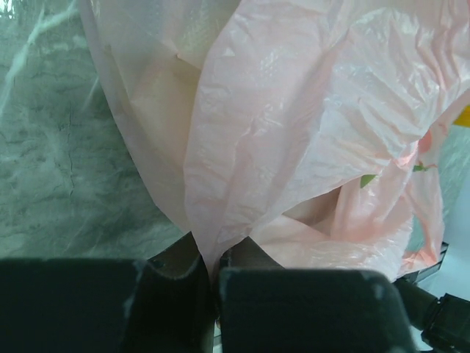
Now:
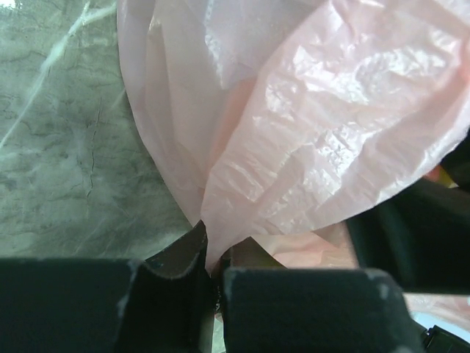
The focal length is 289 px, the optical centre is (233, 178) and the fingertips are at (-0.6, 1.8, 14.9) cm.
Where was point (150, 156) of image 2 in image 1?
[129, 153]
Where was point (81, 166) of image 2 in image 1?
[60, 168]
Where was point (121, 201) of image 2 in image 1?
[104, 198]
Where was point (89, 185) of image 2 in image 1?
[70, 185]
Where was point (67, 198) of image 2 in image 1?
[50, 199]
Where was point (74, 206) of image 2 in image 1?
[59, 206]
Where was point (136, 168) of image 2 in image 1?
[115, 165]
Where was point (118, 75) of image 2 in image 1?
[83, 78]
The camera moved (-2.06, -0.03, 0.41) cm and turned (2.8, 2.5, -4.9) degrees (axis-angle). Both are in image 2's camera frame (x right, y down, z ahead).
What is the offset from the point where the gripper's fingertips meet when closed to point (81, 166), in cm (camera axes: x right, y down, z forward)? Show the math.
Same point in image 1: (60, 168)
Lens distortion: small
Corrected for the turn = (60, 168) rotated by (-2.8, -2.5, 4.9) degrees = (44, 166)
Parallax in x = 44 − 81 = -37 px
Pixels from centre = 44 − 233 = -189 px
Depth = (focal length × move right − pixels from centre × move ahead) / parallax = (289 × (-2.06) − (-189) × 0.41) / (-37) = (-595.34 − (-77.49)) / (-37) = -517.85 / (-37) = 14.0 cm
Right of the camera = (x − centre x) × depth / focal length = (81 − 233) × 14.0 / 289 = -7.4 cm
Down from the camera = (y − centre y) × depth / focal length = (166 − 178) × 14.0 / 289 = -0.6 cm
Offset = (right, down, depth) − fingertips = (-7.4, -0.6, 14.0) − (-0.6, 1.8, 14.9) = (-6.8, -2.4, -0.9) cm
Would the fingertips close on that exact spot? no
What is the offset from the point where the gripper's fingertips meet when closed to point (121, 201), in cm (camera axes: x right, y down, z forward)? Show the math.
Same point in image 1: (104, 198)
Lens distortion: small
Corrected for the turn = (104, 198) rotated by (-2.8, -2.5, 4.9) degrees = (86, 201)
Parallax in x = 86 − 121 = -35 px
Pixels from centre = 86 − 233 = -147 px
Depth = (focal length × move right − pixels from centre × move ahead) / parallax = (289 × (-2.06) − (-147) × 0.41) / (-35) = (-595.34 − (-60.27)) / (-35) = -535.07 / (-35) = 15.3 cm
Right of the camera = (x − centre x) × depth / focal length = (121 − 233) × 15.3 / 289 = -5.9 cm
Down from the camera = (y − centre y) × depth / focal length = (201 − 178) × 15.3 / 289 = 1.2 cm
Offset = (right, down, depth) − fingertips = (-5.9, 1.2, 15.3) − (-0.6, 1.8, 14.9) = (-5.3, -0.6, 0.4) cm
Would the fingertips close on that exact spot? no
